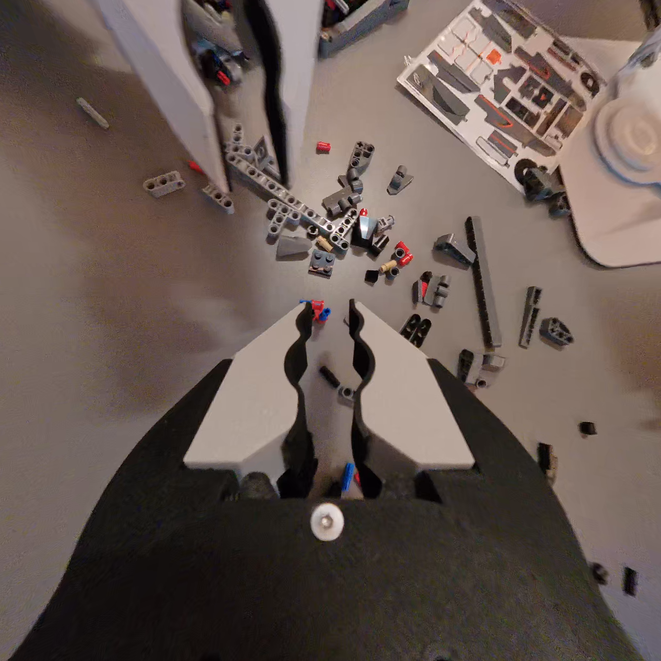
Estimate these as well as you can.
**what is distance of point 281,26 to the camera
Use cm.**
8.4

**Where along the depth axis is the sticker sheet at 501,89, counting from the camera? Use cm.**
24.4

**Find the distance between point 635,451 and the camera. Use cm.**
21.5

